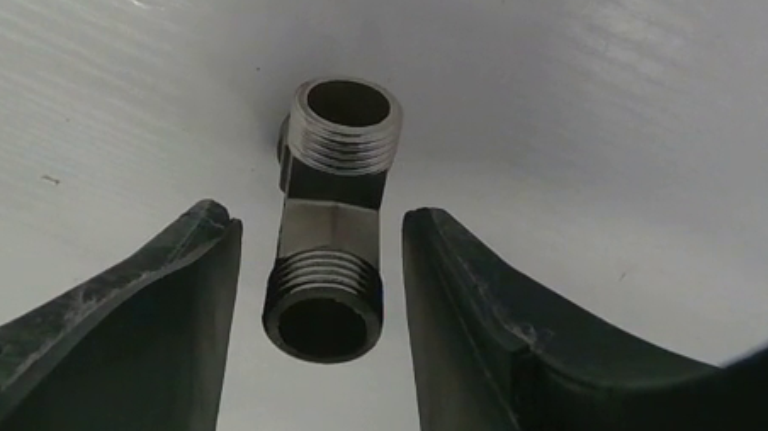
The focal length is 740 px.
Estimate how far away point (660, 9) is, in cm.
14.3
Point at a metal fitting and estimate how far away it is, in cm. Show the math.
Location: (344, 121)
Endpoints: (319, 362), (344, 78)
Apparent size = √((344 - 319)² + (362 - 78)²) = 285 px
Actual size ≈ 5.4 cm
Depth = focal length × actual size / apparent size = 740 × 5.4 / 285 = 14.0 cm
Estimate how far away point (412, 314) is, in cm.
13.0
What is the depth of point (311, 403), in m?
0.226
